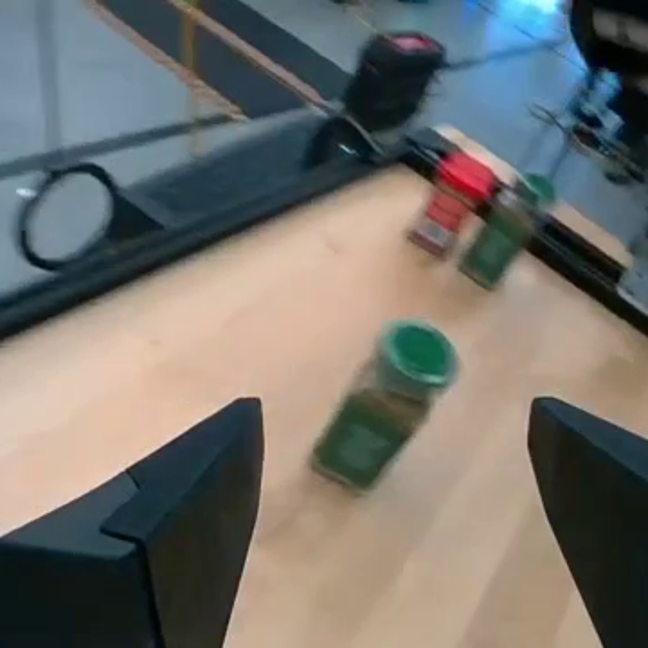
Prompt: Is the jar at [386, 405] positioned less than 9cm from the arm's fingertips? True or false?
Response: False

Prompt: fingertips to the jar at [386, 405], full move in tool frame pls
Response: 1.3cm to the right / 8.2cm down / 17.0cm forward

